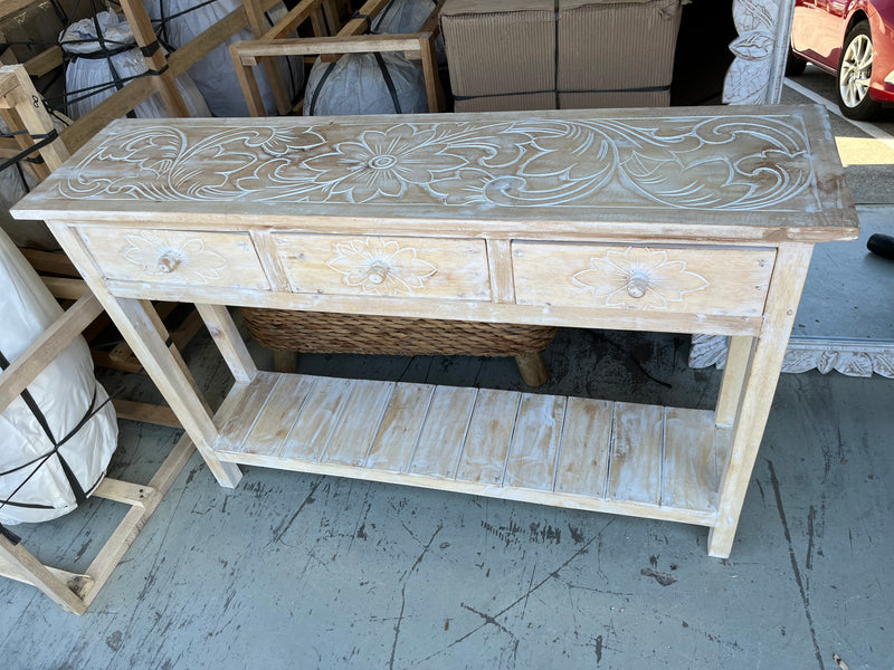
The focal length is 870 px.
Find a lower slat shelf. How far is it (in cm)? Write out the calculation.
Position in the image: (483, 443)
Opposite edges: (219, 417), (720, 470)
Size in the image = sqrt((720 - 219)^2 + (470 - 417)^2) = 504 px
Physical size: about 105.1 cm
Depth = focal length * physical size / size in the image = 870 * 105.1 / 504 = 181.4 cm
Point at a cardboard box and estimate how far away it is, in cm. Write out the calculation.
Position in the image: (563, 101)
Opposite edges: (454, 105), (668, 98)
Size in the image = sqrt((668 - 454)^2 + (105 - 98)^2) = 214 px
Physical size: about 45.3 cm
Depth = focal length * physical size / size in the image = 870 * 45.3 / 214 = 184.2 cm
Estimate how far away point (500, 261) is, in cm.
137.6
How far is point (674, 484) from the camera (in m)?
1.693
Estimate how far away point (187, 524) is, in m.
1.962
